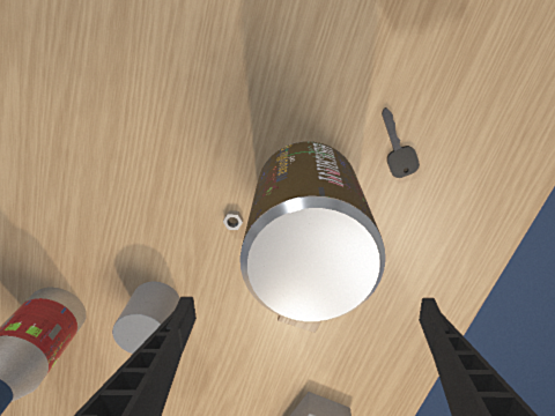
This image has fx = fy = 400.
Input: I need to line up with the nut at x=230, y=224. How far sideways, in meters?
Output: Left 0.06 meters.
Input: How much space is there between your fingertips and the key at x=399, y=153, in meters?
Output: 0.16 meters.
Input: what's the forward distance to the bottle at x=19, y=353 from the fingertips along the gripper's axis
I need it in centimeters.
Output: 7 centimeters.
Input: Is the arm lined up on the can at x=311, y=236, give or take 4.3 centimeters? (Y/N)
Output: Y.
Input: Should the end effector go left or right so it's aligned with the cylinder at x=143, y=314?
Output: Left.
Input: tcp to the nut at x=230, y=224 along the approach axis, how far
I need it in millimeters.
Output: 136 millimeters.
